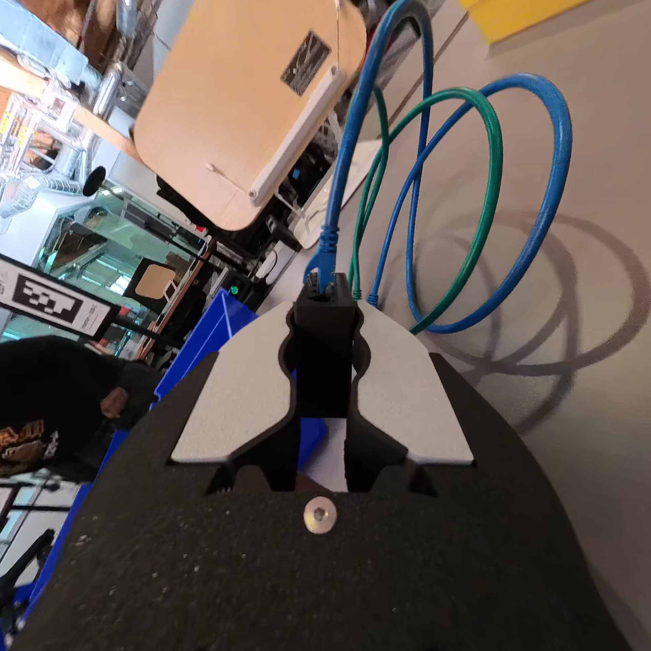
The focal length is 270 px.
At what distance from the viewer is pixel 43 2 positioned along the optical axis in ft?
10.363

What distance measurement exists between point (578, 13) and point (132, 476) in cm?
47.4

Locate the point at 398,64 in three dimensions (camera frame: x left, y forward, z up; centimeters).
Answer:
(-77.8, 290.6, 277.6)

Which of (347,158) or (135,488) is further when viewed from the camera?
(347,158)

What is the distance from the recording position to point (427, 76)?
0.184 meters

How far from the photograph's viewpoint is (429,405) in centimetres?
7.5

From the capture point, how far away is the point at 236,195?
432 millimetres

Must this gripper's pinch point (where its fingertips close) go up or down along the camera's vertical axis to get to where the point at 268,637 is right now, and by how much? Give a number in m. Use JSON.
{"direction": "down", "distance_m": 0.052}

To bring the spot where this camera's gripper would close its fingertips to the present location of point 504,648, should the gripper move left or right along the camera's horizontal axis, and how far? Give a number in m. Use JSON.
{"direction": "right", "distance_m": 0.025}

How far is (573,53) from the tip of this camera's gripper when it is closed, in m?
0.332

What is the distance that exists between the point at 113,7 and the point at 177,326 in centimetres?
514.4

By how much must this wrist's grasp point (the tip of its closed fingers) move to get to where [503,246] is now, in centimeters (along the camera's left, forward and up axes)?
(-13.6, 6.4, 5.0)

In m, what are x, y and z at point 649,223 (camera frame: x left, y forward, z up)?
(-0.174, 0.147, 0.055)

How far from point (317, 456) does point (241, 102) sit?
487 mm

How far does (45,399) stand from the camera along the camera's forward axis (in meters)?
0.879

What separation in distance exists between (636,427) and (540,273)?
0.098 meters

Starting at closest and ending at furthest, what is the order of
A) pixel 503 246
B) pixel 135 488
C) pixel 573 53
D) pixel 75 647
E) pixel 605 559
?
pixel 75 647 → pixel 135 488 → pixel 605 559 → pixel 503 246 → pixel 573 53

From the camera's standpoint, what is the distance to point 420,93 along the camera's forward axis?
45.0 centimetres

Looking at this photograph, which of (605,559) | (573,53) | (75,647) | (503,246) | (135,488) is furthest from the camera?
(573,53)

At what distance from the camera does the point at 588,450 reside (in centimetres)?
12.6

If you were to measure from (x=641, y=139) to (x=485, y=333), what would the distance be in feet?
0.486

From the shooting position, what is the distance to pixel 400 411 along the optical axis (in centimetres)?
7.2

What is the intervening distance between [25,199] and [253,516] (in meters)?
5.797

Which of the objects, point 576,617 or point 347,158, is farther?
point 347,158

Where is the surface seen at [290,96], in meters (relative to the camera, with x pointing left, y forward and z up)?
(0.051, 0.391, 0.328)

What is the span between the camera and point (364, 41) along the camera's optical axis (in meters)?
0.364

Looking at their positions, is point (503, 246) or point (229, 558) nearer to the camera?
point (229, 558)
